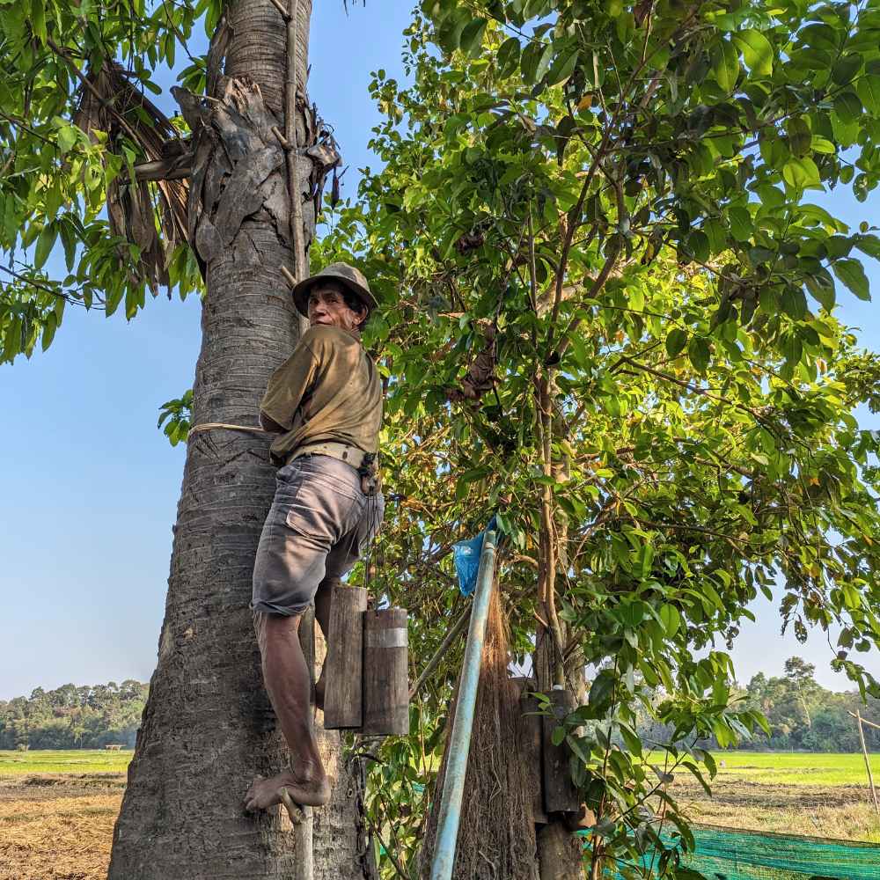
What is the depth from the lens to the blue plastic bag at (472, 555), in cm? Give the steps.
Opposite edges: (494, 516), (464, 597)
Real size parallel to the image plane ≈ 33.1 cm
Size in the image = √((494 − 464)² + (597 − 516)²) = 86 px
Focal length ≈ 780 px
Depth = focal length × real size / size in the image = 780 × 33.1 / 86 = 300.2 cm
